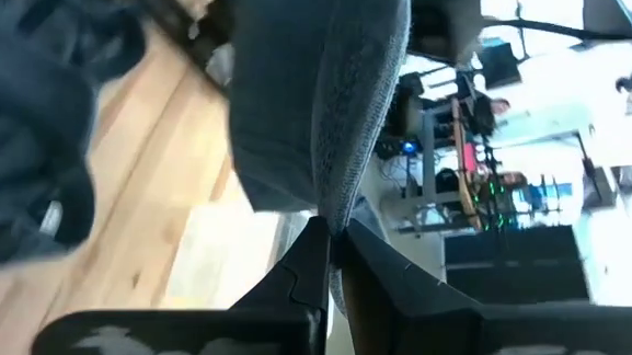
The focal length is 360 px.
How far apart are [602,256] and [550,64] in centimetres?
210.6

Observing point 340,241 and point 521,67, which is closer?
point 340,241

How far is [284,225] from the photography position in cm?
77.8

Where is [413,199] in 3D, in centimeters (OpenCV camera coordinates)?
(96.2, 22.2, 355.7)

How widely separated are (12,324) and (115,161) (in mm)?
213

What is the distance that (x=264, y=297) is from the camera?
2.44 inches

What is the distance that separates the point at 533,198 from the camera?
392.6cm

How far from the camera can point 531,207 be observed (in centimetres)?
393.9

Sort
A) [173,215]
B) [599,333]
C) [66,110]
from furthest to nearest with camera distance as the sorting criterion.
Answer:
[173,215] → [66,110] → [599,333]

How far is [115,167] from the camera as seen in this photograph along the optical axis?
471 millimetres

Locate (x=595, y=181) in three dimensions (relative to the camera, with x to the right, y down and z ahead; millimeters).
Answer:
(2868, 39, 3696)

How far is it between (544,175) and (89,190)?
4410 mm

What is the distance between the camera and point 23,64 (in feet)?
1.24

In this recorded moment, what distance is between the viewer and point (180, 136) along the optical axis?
0.57 metres

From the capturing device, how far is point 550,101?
387.0cm

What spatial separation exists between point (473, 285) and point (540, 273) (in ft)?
2.33

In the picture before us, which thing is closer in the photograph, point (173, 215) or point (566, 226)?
point (173, 215)
